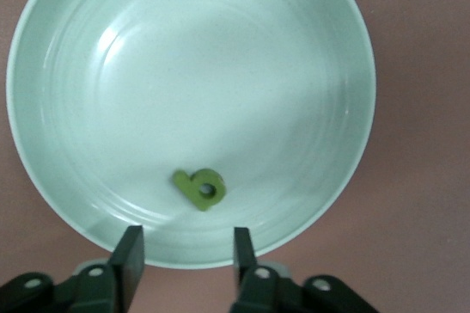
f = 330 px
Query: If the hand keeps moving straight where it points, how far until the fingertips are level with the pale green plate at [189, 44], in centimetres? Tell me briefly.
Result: 3.8 cm in the pointing direction.
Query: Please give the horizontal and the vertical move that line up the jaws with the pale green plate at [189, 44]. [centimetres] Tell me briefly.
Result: 0.2 cm left and 10.2 cm up, then it's aligned.
